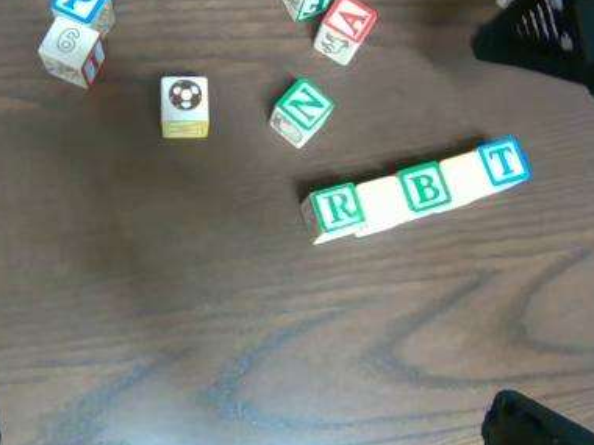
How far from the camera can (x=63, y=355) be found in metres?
0.298

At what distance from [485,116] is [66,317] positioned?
33.1 centimetres

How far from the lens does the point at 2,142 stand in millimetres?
320

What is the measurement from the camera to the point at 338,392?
330 millimetres

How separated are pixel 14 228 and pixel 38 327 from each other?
0.066m

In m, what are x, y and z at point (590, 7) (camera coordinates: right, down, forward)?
(0.121, -0.090, 0.229)

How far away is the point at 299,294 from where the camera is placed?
339mm

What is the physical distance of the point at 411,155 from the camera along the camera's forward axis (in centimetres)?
38.0

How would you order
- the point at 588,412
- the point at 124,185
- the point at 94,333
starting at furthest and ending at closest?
1. the point at 588,412
2. the point at 124,185
3. the point at 94,333

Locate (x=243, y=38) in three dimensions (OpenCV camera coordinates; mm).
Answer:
(-40, -135, 373)

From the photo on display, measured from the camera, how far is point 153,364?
1.013ft

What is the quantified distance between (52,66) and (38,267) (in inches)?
5.26

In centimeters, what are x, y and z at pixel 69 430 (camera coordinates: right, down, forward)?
(-13.8, 12.6, 29.0)

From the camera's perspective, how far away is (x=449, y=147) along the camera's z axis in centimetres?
38.8

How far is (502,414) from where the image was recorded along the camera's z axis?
9.0 centimetres

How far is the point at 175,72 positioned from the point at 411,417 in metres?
0.284

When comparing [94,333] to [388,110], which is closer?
[94,333]

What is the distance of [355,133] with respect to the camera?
37.5 centimetres

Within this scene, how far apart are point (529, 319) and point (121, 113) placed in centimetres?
31.7

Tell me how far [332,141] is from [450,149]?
0.292 ft

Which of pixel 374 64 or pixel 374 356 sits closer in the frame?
pixel 374 356

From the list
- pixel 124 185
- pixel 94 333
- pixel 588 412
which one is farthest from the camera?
pixel 588 412

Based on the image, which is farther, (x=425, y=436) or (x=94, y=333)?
(x=425, y=436)
